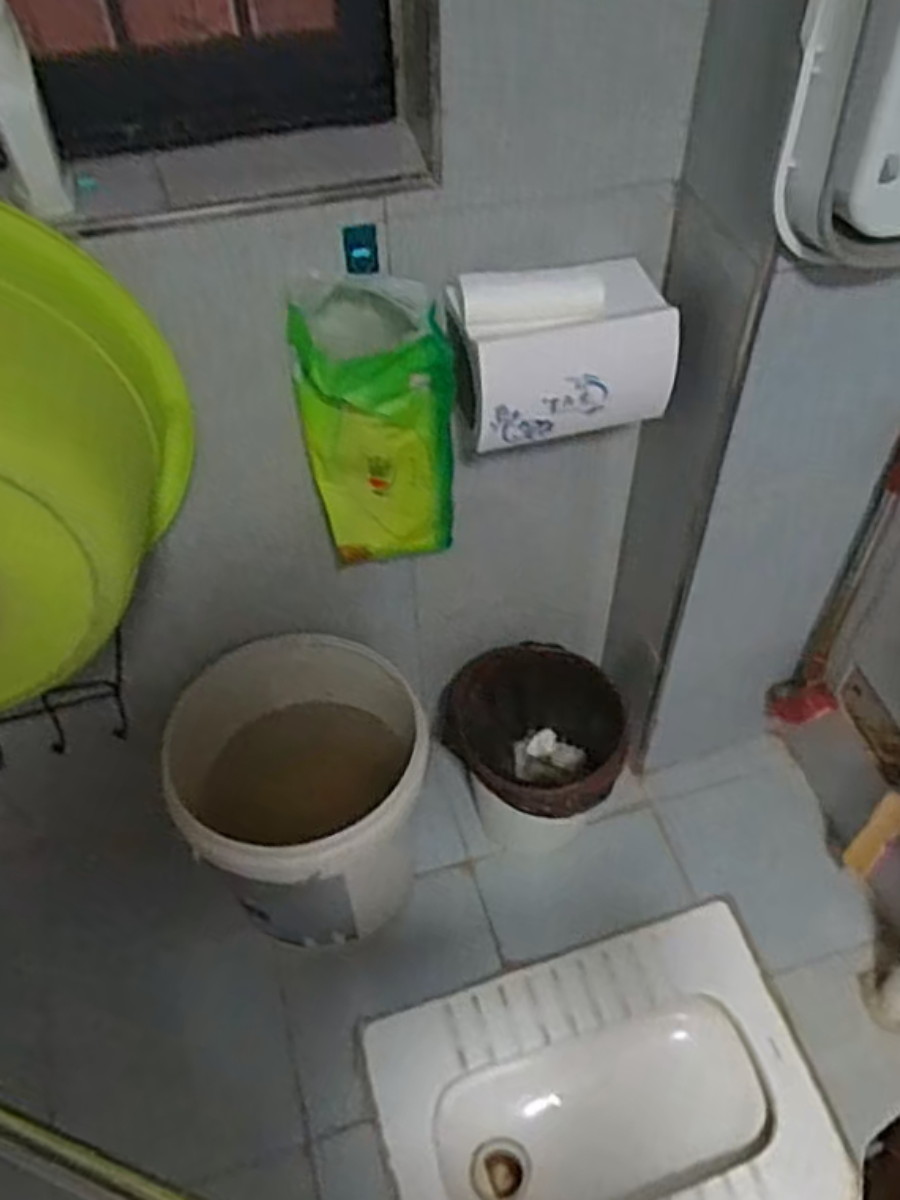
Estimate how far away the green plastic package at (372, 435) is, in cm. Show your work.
Endpoints: (355, 274), (393, 560)
Actual size ≈ 30.2 cm
Size in the image = √((393 - 355)² + (560 - 274)²) = 289 px
Focal length ≈ 960 px
Distance from the camera = focal length · actual size / size in the image = 960 · 30.2 / 289 = 100.3 cm
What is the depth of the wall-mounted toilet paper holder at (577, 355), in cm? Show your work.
Endpoints: (463, 366), (679, 329)
Actual size ≈ 22.2 cm
Size in the image = √((679 - 463)² + (366 - 329)²) = 219 px
Distance from the camera = focal length · actual size / size in the image = 960 · 22.2 / 219 = 97.3 cm
